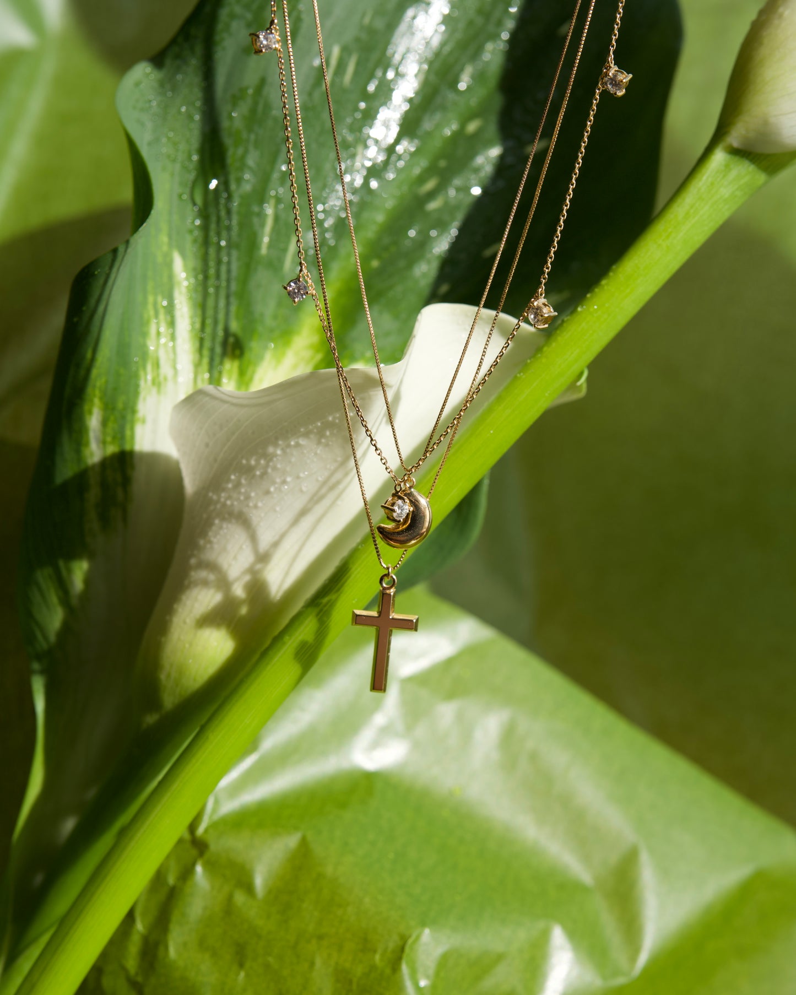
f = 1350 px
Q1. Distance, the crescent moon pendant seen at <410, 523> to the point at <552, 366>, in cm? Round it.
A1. 3

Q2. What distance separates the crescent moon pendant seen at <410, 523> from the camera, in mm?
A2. 206

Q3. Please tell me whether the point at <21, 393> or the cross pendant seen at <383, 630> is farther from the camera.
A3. point at <21, 393>

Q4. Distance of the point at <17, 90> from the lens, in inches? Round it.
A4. 11

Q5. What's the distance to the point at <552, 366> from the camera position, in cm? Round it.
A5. 20

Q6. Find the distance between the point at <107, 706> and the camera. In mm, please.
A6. 234

